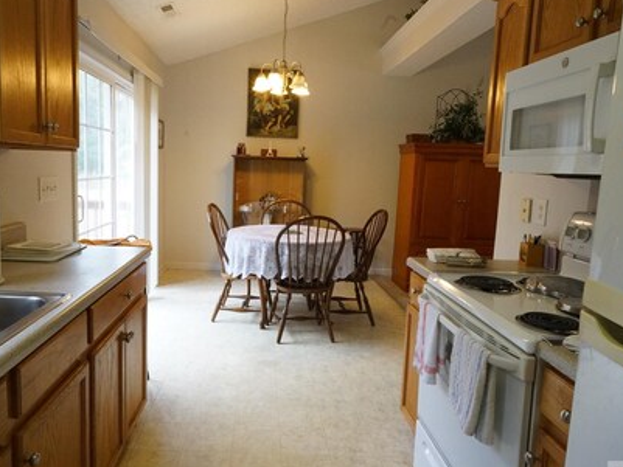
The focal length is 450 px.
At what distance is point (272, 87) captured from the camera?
3.60m

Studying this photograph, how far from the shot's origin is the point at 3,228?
1837mm

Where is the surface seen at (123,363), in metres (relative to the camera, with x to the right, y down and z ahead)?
(-0.76, 0.52, 1.76)

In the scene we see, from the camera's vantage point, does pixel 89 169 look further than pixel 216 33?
No

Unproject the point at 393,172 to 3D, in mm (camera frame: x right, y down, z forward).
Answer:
(944, -722, 5413)

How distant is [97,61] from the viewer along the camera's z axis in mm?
2987

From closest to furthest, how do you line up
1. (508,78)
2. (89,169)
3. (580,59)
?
(580,59)
(508,78)
(89,169)

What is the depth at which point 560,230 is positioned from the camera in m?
2.08

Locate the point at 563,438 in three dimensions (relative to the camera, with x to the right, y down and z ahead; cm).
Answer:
(57, 47, 112)

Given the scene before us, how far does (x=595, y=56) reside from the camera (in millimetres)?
1322

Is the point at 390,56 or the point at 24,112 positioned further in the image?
the point at 390,56

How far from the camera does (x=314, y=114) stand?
17.1 feet

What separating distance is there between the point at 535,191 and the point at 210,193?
3.72 metres

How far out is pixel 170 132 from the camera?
5.00 m

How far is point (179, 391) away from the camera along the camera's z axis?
8.19ft

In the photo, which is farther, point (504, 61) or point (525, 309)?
point (504, 61)

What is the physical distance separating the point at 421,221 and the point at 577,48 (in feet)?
11.1

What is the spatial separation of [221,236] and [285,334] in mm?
1074

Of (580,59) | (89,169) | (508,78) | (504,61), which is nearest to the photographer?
(580,59)

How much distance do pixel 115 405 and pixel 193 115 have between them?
3.93 meters

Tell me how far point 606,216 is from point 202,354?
263 centimetres

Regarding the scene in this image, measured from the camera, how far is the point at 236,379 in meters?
2.70

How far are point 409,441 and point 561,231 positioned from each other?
1184 mm
